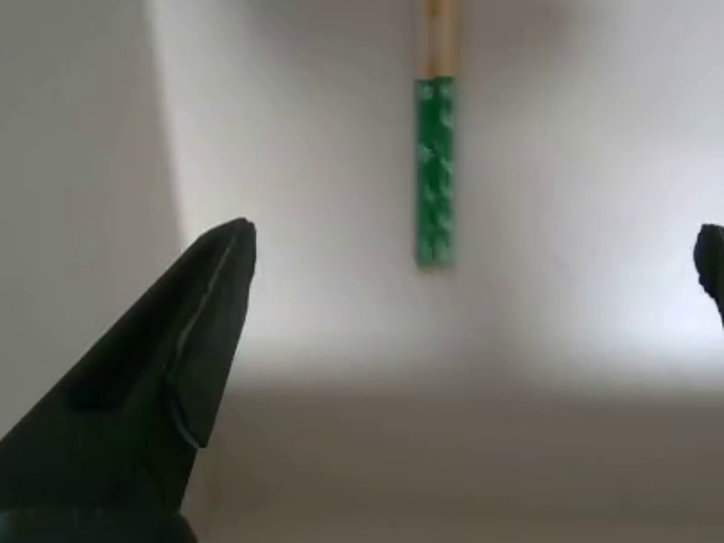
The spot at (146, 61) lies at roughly 9.3 inches from the camera.
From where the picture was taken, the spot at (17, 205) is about 7.1 inches away.
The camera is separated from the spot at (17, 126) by 7.0 inches.
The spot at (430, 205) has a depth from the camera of 9.6 inches.
